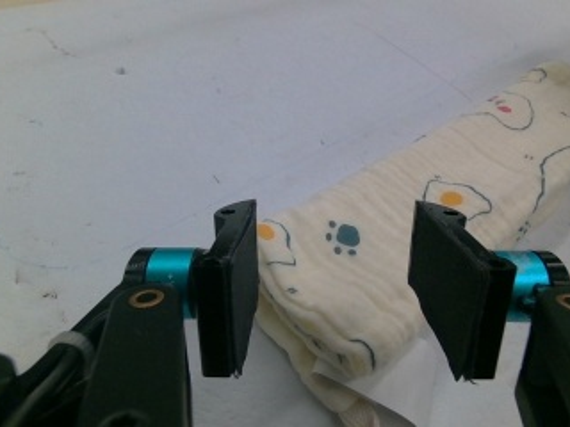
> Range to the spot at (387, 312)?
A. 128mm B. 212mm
A
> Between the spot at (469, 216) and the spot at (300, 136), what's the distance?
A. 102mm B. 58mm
A
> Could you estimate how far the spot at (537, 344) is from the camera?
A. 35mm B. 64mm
B
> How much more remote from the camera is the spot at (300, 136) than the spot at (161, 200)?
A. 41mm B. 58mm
A
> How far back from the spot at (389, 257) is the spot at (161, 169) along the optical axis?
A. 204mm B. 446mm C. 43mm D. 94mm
C
